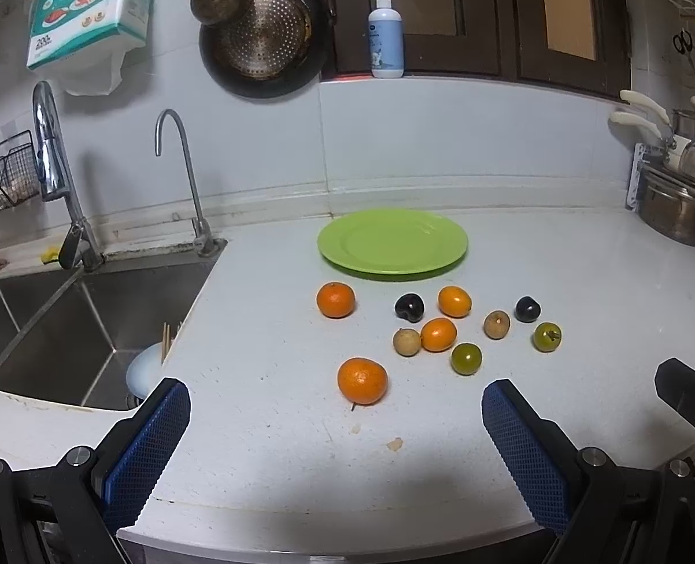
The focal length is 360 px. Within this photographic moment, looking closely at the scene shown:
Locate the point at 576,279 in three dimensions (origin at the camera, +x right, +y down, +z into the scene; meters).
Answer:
(0.314, -0.003, 0.416)

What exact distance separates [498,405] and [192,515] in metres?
0.218

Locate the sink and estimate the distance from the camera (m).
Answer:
[51, 328], 0.473 m

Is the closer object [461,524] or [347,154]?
[461,524]

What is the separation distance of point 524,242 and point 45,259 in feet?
3.226

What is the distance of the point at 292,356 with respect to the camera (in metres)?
0.335

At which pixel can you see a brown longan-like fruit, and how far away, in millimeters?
(407, 342), 317 millimeters

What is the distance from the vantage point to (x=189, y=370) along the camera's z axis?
32.1cm

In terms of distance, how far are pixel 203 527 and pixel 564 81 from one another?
92.6 centimetres

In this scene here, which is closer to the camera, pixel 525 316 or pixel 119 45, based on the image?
pixel 525 316

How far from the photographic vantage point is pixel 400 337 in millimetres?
320

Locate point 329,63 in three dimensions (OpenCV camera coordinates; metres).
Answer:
(-0.030, -0.406, 0.573)

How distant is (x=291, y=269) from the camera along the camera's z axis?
0.486m

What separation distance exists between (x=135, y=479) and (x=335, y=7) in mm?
712

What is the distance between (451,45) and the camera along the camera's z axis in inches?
22.01

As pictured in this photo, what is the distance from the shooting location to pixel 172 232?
2.106 feet

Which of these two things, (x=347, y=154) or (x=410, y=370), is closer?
(x=410, y=370)

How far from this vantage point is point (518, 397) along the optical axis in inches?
3.65

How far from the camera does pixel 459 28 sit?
1.803ft
